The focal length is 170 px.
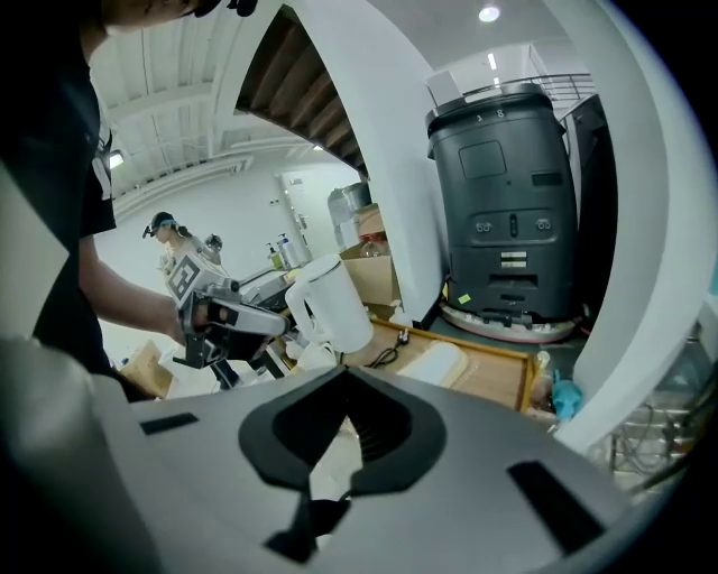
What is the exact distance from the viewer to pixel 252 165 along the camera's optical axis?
8.083 ft

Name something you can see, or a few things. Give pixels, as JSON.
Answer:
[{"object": "dark grey machine", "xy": [511, 219]}]

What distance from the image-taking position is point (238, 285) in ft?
0.84

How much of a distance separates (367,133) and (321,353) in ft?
2.64

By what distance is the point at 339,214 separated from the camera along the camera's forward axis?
1.94 meters

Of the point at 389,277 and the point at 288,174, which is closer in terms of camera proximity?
the point at 389,277

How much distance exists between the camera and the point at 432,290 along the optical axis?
930 millimetres

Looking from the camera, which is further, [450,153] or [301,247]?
[301,247]

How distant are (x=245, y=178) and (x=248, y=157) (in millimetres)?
462

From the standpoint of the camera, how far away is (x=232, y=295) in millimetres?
242

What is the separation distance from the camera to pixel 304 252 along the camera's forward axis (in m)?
3.25

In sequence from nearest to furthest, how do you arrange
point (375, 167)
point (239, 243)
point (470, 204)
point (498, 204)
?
point (498, 204), point (470, 204), point (375, 167), point (239, 243)

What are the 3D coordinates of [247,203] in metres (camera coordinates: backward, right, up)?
(-2.531, -1.834, 1.463)

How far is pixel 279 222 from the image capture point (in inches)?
114.82

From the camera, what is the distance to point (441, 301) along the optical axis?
95.1 centimetres

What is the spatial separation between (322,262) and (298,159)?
375.6 centimetres

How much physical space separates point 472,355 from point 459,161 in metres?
0.66

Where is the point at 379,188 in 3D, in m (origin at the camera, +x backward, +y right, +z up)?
(-0.650, 0.116, 0.411)
